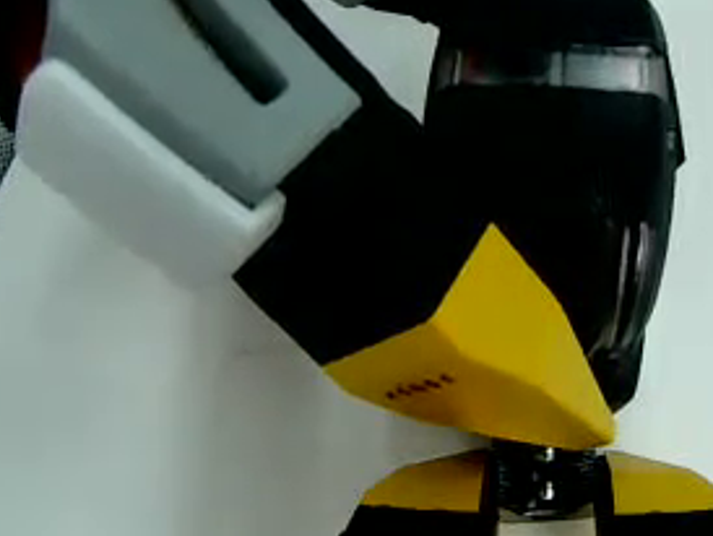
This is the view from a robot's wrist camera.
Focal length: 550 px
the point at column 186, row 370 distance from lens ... 17.0 centimeters.
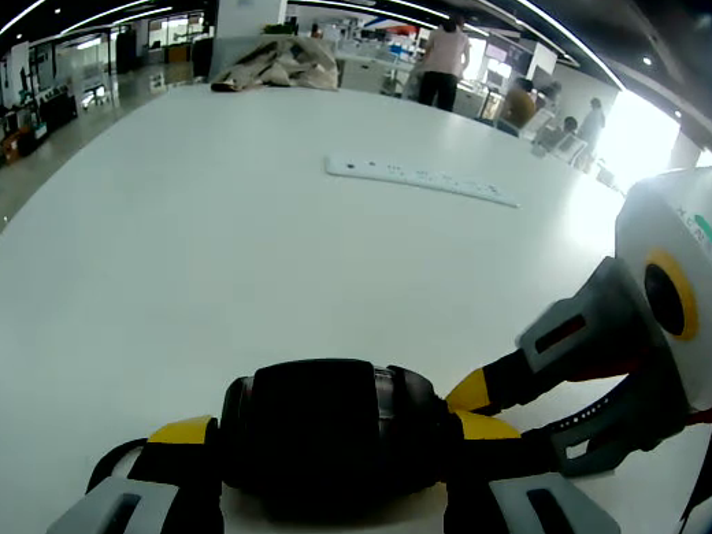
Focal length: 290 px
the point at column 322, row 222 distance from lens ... 26.0 centimeters.
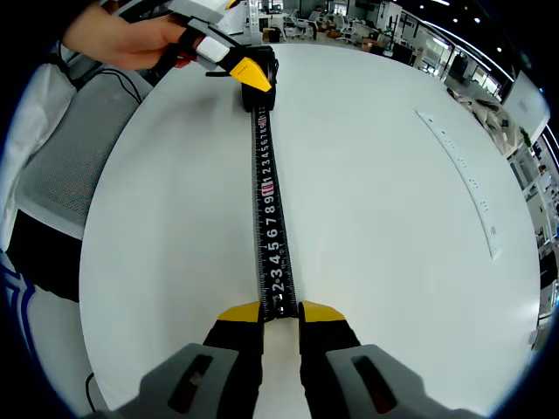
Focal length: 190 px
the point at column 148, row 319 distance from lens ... 11.5 centimeters.
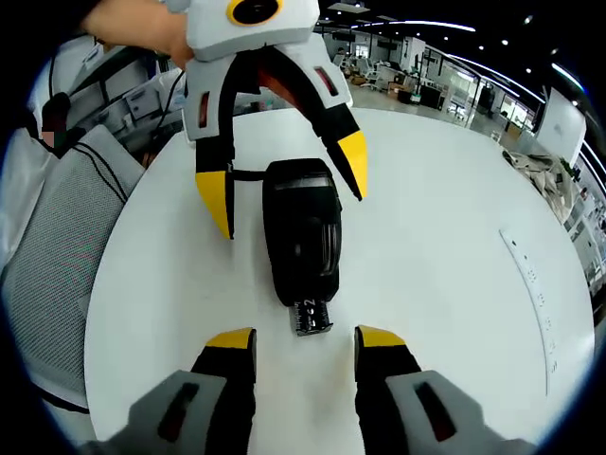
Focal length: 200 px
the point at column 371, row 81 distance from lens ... 356.3 centimeters.
